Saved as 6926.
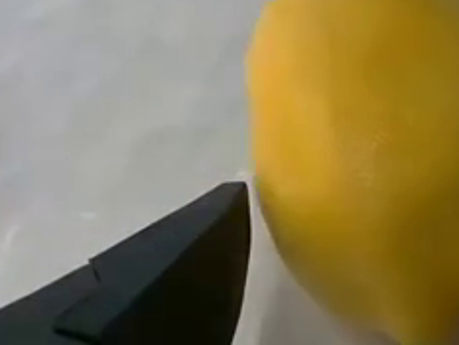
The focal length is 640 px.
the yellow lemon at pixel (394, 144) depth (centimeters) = 8.6
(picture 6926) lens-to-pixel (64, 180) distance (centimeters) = 15.8
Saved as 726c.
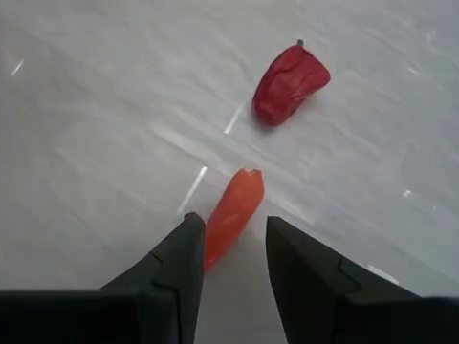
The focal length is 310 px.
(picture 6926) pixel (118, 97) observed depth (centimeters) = 16.7
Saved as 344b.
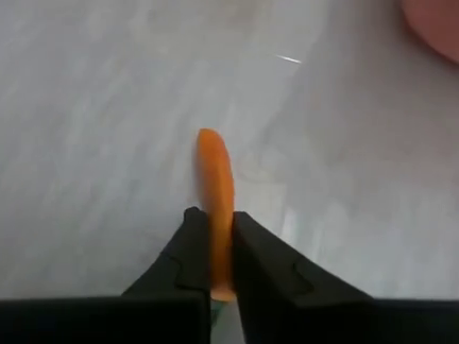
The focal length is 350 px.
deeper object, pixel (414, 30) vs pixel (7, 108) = pixel (414, 30)
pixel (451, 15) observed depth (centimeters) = 12.9
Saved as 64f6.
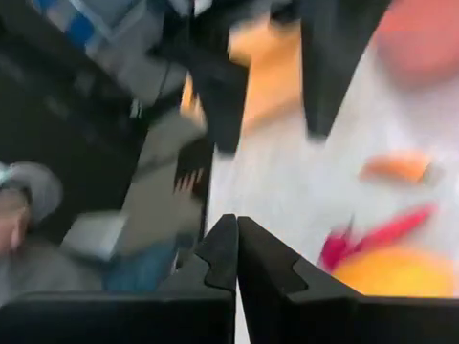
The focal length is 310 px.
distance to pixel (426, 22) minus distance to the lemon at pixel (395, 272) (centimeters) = 8.5
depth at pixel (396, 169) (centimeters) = 28.2
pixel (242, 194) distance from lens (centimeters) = 38.8
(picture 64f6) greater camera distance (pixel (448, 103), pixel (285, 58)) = pixel (285, 58)
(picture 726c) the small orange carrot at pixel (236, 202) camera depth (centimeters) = 12.5
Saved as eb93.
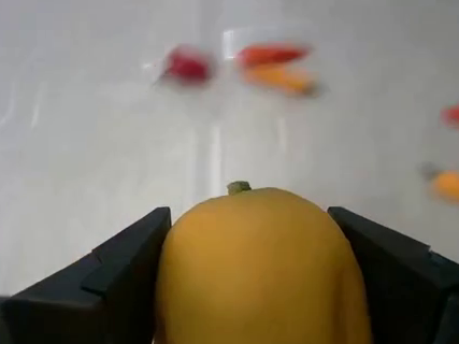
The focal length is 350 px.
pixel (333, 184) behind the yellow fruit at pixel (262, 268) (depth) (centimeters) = 19.7
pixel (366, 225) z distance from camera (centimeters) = 9.4
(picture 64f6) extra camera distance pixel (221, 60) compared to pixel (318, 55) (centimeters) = 6.4
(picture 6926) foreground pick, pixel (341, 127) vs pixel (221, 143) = pixel (341, 127)
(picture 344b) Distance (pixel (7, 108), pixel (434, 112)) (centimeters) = 15.9
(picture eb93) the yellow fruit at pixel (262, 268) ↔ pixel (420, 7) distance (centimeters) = 30.0
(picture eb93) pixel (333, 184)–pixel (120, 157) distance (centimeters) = 18.0
